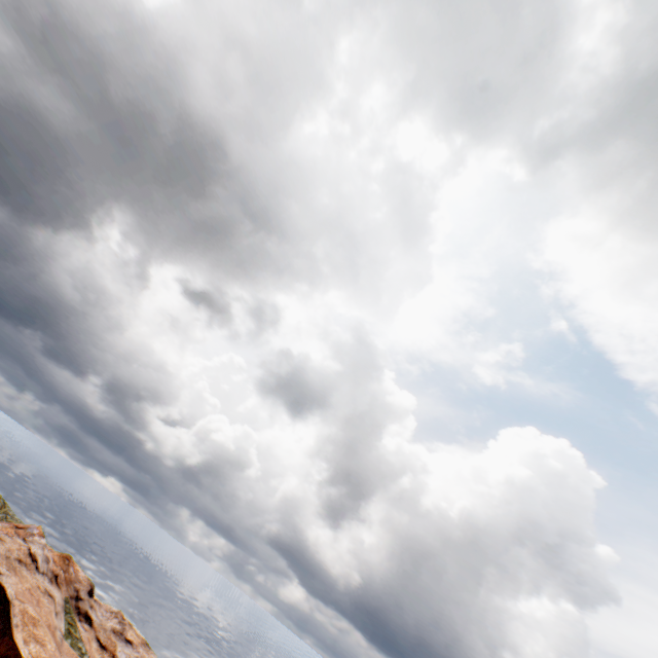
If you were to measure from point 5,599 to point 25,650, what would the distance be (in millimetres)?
3379

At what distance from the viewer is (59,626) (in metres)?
30.5

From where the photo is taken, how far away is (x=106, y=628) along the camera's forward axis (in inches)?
1457

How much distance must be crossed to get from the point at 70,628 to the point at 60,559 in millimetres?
6575

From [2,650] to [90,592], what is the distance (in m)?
20.5

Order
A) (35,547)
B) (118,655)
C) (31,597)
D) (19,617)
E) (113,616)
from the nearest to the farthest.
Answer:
(19,617)
(31,597)
(35,547)
(118,655)
(113,616)

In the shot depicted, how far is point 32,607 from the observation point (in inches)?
1043

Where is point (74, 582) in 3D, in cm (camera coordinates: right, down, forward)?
(-2753, 2742, 3559)

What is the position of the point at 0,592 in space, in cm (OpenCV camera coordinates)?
(-2170, 1742, 2173)

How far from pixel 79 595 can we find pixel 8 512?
40.4ft

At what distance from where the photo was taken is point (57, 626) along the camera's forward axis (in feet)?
97.4

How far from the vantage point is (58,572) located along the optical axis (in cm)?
3359

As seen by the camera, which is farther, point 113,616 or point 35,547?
point 113,616

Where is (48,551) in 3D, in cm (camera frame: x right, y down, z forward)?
(-2813, 2235, 3303)

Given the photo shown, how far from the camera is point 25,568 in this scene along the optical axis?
29.2m

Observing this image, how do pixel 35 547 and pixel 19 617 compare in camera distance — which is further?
pixel 35 547

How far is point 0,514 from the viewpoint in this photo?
3603 cm

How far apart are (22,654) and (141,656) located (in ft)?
84.4

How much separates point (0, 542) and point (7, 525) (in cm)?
653

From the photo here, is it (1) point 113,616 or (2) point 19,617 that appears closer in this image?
(2) point 19,617

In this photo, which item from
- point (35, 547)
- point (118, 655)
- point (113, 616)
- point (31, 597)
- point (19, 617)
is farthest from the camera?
point (113, 616)

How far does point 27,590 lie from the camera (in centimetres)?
2777

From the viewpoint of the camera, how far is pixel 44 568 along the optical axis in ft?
105
